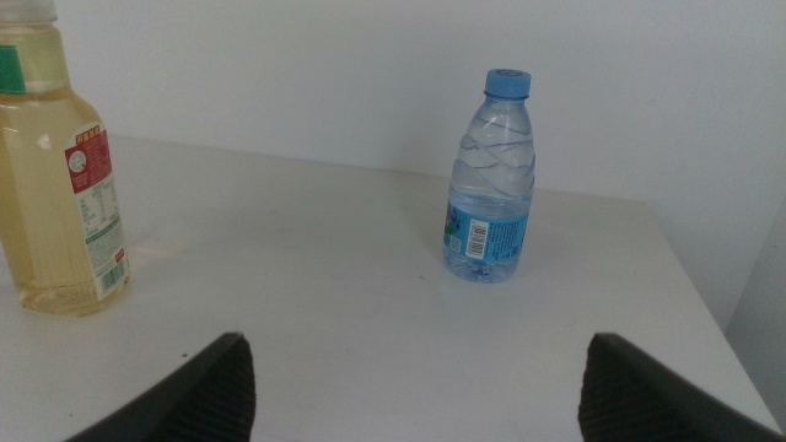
Tell me the up/down offset of the blue cap relative to the end effector's line of sight in the wrist image. Approximately 3.2 cm up.
How far forward must the end effector still travel before its fingertips draw even with the bottle at [493, 179]? The bottle at [493, 179]: 30.3 cm.
how far left-right is the blue cap relative to the hand For the blue cap: 7.1 cm to the right.
How far is it, along the gripper's heading, from the fingertips to the blue cap? It's 29.1 cm.
